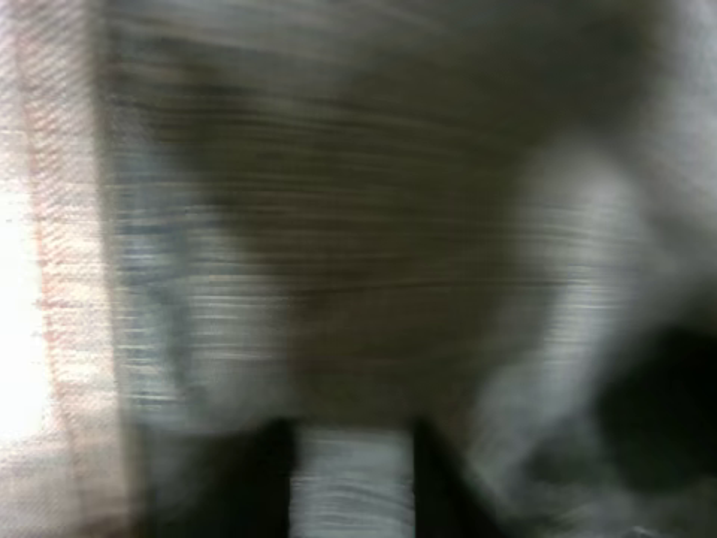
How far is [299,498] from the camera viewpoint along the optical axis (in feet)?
0.315

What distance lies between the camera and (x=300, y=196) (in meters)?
0.078

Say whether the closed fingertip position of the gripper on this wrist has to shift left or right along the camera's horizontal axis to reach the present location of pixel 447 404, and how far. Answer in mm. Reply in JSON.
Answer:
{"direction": "right", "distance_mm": 21}

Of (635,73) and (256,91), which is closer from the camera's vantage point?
(256,91)

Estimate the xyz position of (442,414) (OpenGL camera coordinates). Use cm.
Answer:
(1.8, -3.2, -10.6)

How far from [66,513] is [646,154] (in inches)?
5.30

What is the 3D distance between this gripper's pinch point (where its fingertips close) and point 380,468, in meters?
0.013

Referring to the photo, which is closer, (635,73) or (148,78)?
(148,78)

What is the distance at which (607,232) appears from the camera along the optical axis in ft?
0.368

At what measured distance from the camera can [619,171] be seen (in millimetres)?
108

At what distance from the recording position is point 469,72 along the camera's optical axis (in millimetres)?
85

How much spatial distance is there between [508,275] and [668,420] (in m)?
0.077

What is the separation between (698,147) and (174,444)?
5.21 inches

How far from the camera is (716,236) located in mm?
127

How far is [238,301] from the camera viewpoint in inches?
3.08

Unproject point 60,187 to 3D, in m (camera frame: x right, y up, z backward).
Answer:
(-0.039, 0.011, -0.063)

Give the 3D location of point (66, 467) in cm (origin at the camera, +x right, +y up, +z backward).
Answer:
(-4.6, -3.1, -7.5)

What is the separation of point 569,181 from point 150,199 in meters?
0.083

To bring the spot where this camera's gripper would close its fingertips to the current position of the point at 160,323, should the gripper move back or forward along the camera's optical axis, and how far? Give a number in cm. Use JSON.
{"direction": "back", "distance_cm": 2.1}

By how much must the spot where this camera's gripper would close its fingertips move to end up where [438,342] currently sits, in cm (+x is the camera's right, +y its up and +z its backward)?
(1.8, 1.9, -0.4)

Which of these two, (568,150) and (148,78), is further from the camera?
(568,150)

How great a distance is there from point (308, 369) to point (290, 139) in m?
0.040

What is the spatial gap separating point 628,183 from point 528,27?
1.78 inches

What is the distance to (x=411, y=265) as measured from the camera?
0.092 m

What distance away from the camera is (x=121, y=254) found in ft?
0.226
